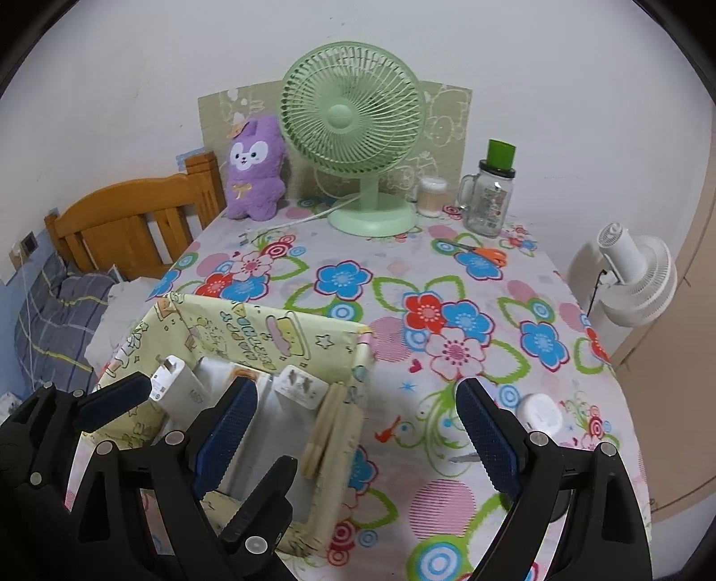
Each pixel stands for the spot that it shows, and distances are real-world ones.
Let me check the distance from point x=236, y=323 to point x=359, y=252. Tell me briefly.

Straight line: 10.4 inches.

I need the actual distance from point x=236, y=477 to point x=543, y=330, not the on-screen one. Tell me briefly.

I get 15.4 inches.

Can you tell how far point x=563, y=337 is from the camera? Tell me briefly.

About 11.9 inches from the camera.

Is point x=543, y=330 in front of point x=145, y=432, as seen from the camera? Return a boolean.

False

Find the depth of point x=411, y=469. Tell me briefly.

8.0 inches, roughly.

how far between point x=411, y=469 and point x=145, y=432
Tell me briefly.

roughly 9.6 inches

